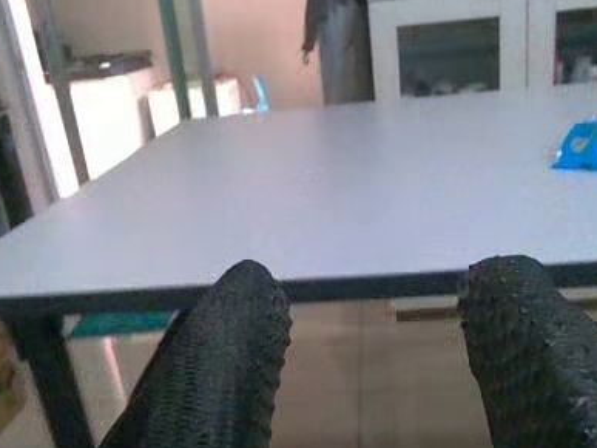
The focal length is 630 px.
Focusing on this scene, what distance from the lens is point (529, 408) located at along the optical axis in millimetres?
70

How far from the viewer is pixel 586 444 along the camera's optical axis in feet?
0.194

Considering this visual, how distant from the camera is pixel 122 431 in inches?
2.50

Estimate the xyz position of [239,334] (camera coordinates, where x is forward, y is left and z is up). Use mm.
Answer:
(79, 7, -14)

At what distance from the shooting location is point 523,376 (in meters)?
0.073

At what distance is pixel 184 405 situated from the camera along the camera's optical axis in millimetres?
65

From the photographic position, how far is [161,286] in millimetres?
437

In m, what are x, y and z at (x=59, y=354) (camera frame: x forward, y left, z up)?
(0.501, 0.191, -0.104)

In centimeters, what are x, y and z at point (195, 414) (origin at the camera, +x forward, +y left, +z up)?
(6.4, 1.1, -2.0)

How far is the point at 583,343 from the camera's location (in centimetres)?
7.0

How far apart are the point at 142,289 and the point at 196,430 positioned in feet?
1.276

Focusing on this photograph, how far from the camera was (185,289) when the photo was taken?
0.432 m

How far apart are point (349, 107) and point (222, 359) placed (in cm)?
92.9

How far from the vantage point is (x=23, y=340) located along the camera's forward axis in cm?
48.6
